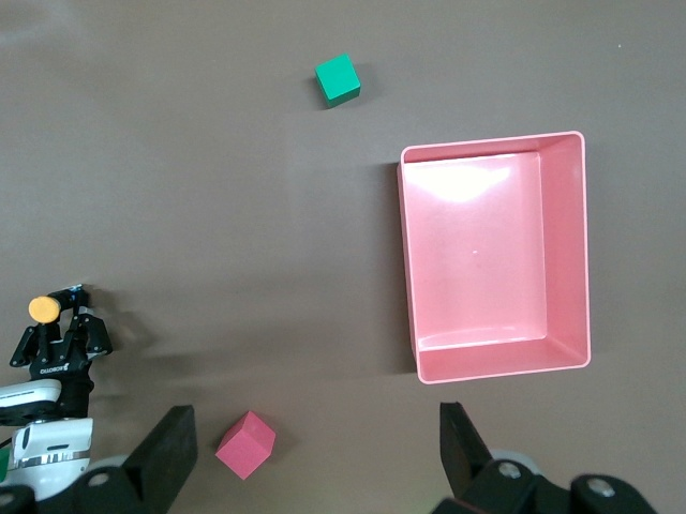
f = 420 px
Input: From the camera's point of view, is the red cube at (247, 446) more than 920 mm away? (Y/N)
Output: N
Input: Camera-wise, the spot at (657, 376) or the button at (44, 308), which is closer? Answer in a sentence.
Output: Of the spot at (657, 376) and the button at (44, 308), the lower depth value goes to the button at (44, 308).
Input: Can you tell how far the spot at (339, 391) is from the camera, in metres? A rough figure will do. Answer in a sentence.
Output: Relative to the camera, the spot at (339, 391) sits at a depth of 0.67 m.
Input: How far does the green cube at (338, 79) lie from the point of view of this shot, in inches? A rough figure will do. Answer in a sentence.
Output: From where the picture was taken, the green cube at (338, 79) is about 22 in away.
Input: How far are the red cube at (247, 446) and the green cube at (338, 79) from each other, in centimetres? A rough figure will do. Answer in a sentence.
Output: Taking depth into account, the red cube at (247, 446) and the green cube at (338, 79) are 54 cm apart.
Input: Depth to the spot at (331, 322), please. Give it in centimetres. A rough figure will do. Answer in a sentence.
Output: Looking through the camera, the spot at (331, 322) is about 66 cm away.
